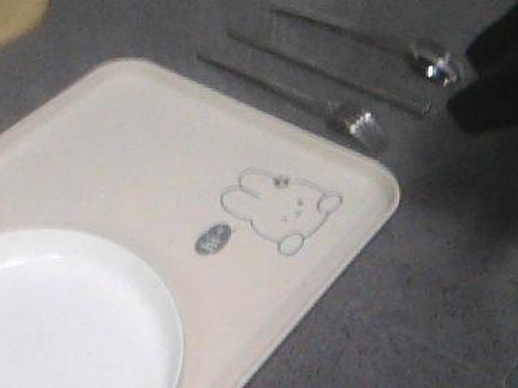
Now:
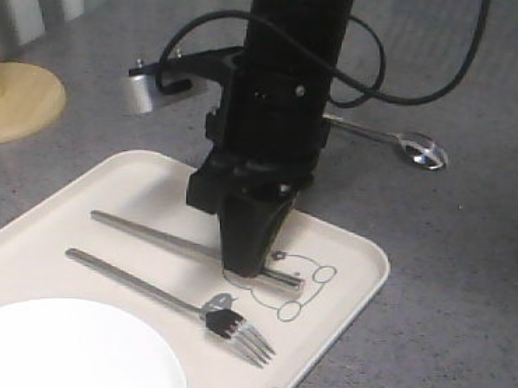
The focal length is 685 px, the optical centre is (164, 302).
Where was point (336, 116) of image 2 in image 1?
[343, 20]
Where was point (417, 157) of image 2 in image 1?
[430, 70]
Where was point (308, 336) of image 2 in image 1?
[310, 271]
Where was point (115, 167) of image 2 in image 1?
[103, 79]
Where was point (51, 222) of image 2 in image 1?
[34, 142]
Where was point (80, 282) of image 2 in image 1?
[66, 210]
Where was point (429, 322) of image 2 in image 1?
[438, 255]
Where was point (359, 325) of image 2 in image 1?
[364, 258]
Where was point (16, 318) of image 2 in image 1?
out of view
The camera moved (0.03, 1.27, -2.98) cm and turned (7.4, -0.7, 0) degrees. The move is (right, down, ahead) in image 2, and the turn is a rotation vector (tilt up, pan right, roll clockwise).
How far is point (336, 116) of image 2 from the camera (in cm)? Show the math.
Same point in image 1: (343, 20)
Lens distortion: small
Without the rotation = (343, 20) rotated by (-7.4, 0.7, 0) degrees = (344, 118)
Disparity in x = 344 - 336 = 8 px, too small to triangulate
Depth by eye: about 65.7 cm
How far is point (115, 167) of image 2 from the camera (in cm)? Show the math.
Same point in image 1: (103, 79)
Lens distortion: small
Without the rotation = (103, 79) rotated by (-7.4, 0.7, 0) degrees = (113, 174)
Disparity in y = 174 - 167 = 7 px, too small to triangulate
Depth by eye: about 60.8 cm
